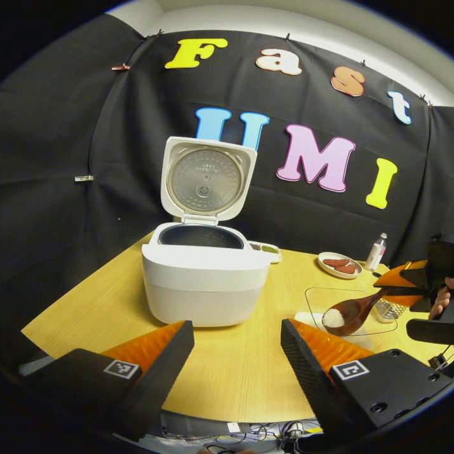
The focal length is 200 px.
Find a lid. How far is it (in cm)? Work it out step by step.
Pixel: (207, 168)
Edge pixels: (161, 177), (248, 186)
Apparent span = √((248 − 161)² + (186 − 177)²) = 87 px
Actual span ≈ 23.3 cm
Distance = focal length × actual span / apparent span = 200 × 23.3 / 87 = 53.6 cm
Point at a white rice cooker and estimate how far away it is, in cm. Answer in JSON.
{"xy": [204, 267], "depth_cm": 30.0}
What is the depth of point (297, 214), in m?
0.836
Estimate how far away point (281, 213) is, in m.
0.836
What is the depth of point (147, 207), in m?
0.855
